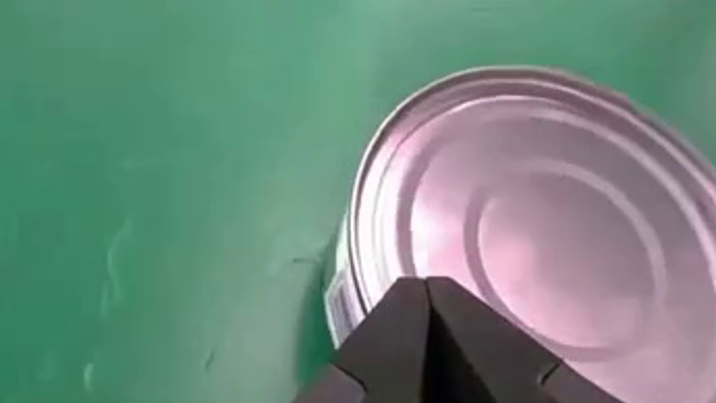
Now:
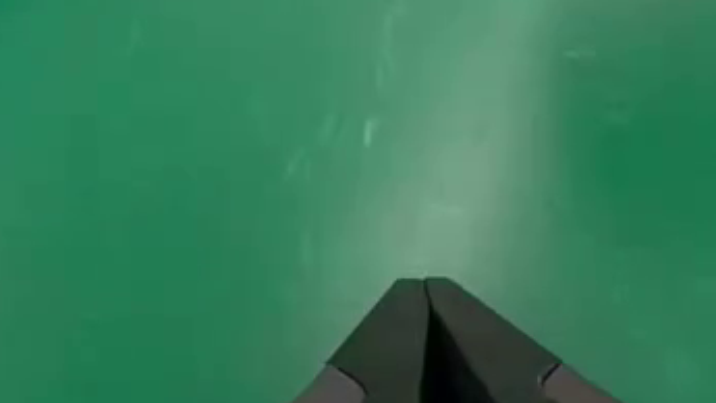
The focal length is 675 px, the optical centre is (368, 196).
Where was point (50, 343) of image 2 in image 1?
out of view
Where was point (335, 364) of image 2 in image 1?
on the gripper
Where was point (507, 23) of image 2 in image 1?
[268, 190]
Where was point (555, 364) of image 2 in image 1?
on the gripper
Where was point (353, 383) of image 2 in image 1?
on the gripper
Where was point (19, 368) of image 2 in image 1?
out of view
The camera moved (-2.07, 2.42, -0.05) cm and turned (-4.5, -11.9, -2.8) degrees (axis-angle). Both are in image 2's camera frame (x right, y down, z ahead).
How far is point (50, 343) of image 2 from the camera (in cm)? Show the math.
Same point in image 1: out of view, so can't triangulate
Depth by eye: about 11.4 cm
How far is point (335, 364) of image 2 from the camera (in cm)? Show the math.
Same point in image 1: it moves with the camera, so can't triangulate
Depth by eye: about 7.4 cm
